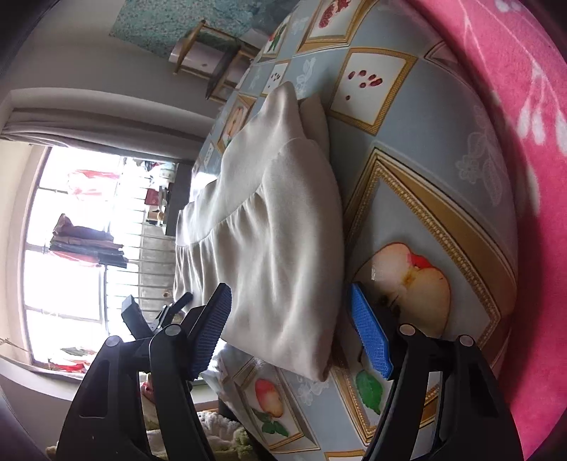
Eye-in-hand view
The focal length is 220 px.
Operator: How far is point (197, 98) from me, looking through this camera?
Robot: Roughly 1411 millimetres
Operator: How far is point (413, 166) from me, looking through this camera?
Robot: Roughly 91 millimetres
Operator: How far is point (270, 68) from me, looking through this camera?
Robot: Roughly 280 millimetres
